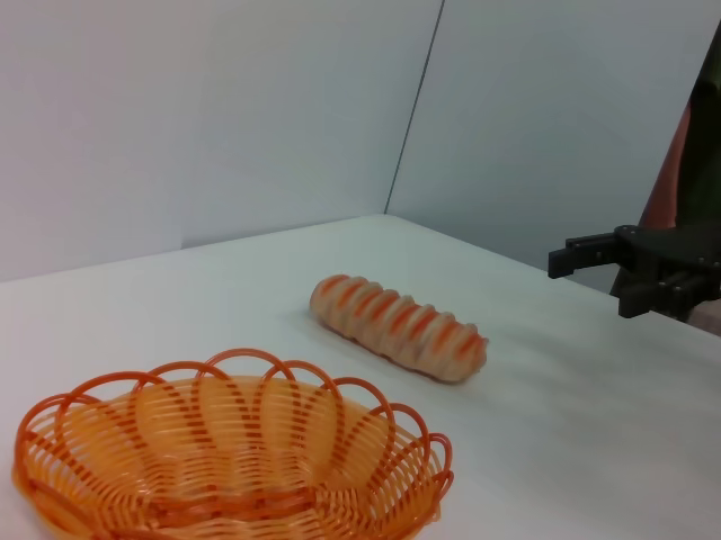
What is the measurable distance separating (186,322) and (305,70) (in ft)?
0.988

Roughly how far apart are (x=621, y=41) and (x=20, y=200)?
665mm

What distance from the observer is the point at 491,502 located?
36.7 centimetres

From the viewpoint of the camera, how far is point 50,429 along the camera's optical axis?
0.939 feet

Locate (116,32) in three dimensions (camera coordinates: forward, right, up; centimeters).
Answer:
(47.4, -16.1, 16.6)

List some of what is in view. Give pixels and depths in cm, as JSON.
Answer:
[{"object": "basket", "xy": [227, 466], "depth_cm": 32.4}, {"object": "bread", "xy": [400, 326], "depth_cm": 49.3}]

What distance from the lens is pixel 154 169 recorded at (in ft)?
1.811

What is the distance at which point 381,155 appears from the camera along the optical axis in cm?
85.6

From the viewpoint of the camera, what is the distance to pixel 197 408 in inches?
12.86

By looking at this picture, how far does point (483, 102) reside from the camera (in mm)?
859

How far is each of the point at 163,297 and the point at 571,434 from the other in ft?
1.001

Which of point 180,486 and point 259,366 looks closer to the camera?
point 180,486

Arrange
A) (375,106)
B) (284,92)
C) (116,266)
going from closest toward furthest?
(116,266)
(284,92)
(375,106)

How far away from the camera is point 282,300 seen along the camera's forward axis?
56.1 centimetres

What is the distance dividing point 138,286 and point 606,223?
593mm

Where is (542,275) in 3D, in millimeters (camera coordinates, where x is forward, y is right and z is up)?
(823, 226, -2)

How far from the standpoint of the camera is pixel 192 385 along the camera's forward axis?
1.071 ft

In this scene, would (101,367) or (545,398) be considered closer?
(101,367)
